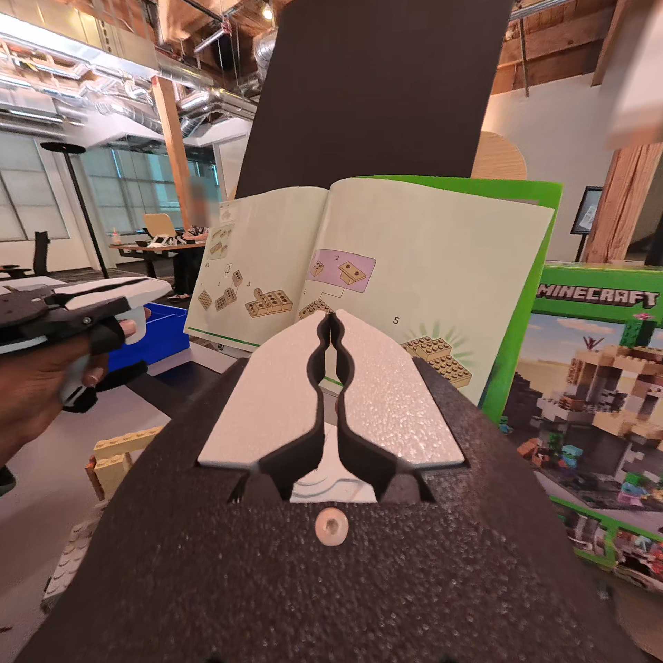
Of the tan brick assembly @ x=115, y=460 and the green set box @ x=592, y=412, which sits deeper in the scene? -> the green set box
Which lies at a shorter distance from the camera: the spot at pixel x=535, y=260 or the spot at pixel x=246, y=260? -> the spot at pixel x=535, y=260
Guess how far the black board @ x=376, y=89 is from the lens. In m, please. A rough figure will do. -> 0.27 metres
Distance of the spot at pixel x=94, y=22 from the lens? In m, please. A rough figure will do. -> 2.67 metres
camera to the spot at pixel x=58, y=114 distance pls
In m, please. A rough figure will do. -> 4.59 metres
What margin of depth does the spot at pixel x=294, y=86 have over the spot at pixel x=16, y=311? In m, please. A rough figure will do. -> 0.11 metres
